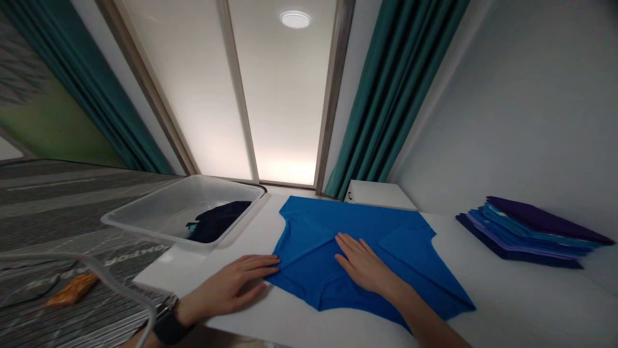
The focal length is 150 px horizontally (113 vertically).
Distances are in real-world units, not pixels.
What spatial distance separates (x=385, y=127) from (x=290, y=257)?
1211 millimetres

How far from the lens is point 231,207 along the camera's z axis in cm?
61.1

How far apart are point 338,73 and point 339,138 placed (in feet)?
1.861

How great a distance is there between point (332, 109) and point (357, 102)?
219 millimetres

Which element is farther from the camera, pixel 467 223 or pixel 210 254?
pixel 467 223

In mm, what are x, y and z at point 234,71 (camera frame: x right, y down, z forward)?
(-596, -1113, 1220)

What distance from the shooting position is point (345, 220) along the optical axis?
0.502 meters

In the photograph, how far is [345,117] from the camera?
3.806 ft

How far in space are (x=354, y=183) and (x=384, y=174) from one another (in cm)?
30.4

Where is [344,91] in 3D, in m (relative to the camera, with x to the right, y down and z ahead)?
(0.255, -0.806, 1.081)

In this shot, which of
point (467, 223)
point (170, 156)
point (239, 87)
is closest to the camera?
point (467, 223)

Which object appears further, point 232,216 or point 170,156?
point 170,156

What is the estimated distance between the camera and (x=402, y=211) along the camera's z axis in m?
0.587

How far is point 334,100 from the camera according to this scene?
1155mm

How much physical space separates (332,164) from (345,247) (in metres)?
1.179

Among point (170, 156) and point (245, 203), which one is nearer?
point (245, 203)

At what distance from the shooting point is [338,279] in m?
0.328

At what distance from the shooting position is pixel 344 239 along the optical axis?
1.318ft

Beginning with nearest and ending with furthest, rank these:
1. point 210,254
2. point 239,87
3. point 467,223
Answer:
point 210,254 < point 467,223 < point 239,87

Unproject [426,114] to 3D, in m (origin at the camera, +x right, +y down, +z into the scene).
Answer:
(0.863, -0.603, 1.110)

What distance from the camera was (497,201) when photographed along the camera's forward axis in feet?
1.573

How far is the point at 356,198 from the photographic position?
1.182 metres

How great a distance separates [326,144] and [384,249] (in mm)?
1191
